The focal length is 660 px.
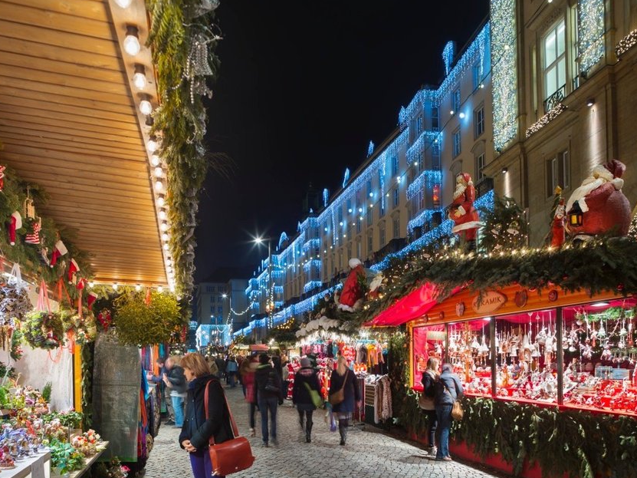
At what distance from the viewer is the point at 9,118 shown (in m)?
4.37

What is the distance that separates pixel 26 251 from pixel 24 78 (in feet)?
10.9

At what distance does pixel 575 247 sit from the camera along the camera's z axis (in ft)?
23.8

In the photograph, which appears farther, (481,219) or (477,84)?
(477,84)

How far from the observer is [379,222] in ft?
151

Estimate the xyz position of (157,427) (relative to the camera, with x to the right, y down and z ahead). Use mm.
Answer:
(-3589, 4207, 14705)

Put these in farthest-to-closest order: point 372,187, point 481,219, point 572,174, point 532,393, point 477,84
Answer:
1. point 372,187
2. point 477,84
3. point 572,174
4. point 481,219
5. point 532,393

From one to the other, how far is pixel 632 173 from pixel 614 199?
748 cm

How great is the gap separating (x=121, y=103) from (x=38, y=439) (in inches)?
155

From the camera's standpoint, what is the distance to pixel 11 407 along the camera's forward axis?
22.6 feet

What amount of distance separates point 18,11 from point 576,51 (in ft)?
55.0

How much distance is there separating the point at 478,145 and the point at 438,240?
42.9 feet

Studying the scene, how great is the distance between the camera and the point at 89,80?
3.66 metres

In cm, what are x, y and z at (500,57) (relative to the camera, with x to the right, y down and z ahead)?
(593, -590, 2132)

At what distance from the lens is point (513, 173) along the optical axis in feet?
67.3

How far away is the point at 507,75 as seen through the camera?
20.8 metres

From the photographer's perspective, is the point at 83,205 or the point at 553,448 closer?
the point at 83,205

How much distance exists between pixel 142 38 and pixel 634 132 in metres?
13.8

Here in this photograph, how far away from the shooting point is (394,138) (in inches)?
1661

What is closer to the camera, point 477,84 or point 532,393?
point 532,393

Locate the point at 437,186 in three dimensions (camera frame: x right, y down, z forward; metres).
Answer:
(6.17, -2.71, 34.09)

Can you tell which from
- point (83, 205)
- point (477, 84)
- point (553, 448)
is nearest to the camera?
point (83, 205)

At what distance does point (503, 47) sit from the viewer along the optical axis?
2115 cm
